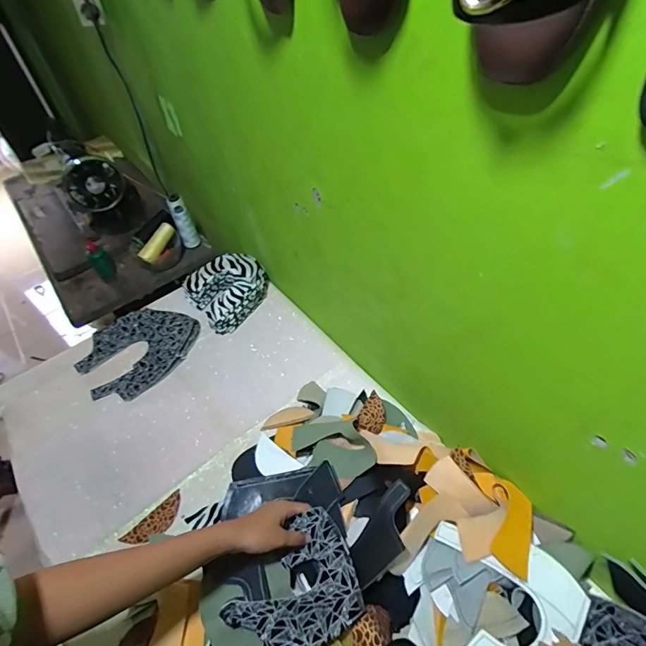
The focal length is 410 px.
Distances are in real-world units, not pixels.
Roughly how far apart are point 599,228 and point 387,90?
230 mm

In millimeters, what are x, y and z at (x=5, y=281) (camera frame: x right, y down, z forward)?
(-1679, -218, 2159)

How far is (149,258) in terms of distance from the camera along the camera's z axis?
0.997 m

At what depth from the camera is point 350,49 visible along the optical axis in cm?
39.8

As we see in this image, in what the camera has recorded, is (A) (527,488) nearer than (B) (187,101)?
Yes

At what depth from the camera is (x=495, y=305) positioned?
421mm

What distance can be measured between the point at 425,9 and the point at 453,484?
533 mm

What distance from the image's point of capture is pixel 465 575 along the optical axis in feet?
1.649

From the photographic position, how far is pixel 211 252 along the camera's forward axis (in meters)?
1.077

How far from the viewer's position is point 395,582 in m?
0.513

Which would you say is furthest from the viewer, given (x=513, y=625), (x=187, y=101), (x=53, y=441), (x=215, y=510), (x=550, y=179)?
(x=187, y=101)

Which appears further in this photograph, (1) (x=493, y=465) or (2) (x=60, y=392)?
(2) (x=60, y=392)

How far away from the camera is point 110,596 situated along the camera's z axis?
0.399m

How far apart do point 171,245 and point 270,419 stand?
0.570 metres

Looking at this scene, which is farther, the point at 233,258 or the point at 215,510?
the point at 233,258

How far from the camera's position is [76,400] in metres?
0.787

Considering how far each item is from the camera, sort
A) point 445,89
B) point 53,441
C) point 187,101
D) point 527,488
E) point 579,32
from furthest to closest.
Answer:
point 187,101 > point 53,441 > point 527,488 > point 445,89 > point 579,32

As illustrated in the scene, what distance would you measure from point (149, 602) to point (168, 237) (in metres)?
0.792

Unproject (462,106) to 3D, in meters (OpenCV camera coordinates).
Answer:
(0.115, -0.179, 0.337)

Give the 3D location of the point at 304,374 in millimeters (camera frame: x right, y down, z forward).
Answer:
(-37, 101, 807)

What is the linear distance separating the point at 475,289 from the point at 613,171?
18.5 cm

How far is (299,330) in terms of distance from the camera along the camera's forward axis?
2.880 ft

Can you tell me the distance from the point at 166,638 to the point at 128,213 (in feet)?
3.150
